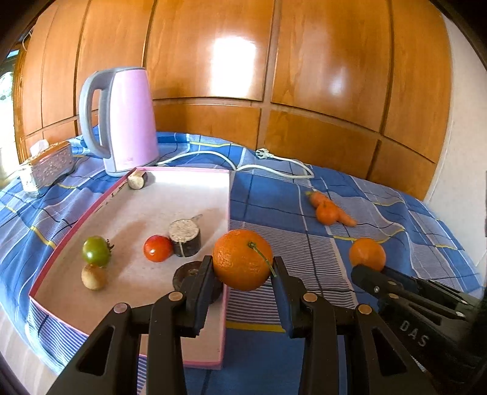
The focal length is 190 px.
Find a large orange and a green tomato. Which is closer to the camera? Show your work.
Large orange: at (240, 255), depth ≈ 10.3 cm
Green tomato: at (96, 251), depth ≈ 14.2 cm
Depths: 10.3 < 14.2
Answer: large orange
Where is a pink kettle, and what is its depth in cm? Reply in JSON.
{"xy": [125, 121], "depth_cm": 29.0}
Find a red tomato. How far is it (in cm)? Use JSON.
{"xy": [157, 248], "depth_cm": 16.6}
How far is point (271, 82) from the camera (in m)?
0.415
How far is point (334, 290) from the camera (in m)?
0.174
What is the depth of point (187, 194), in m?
0.297
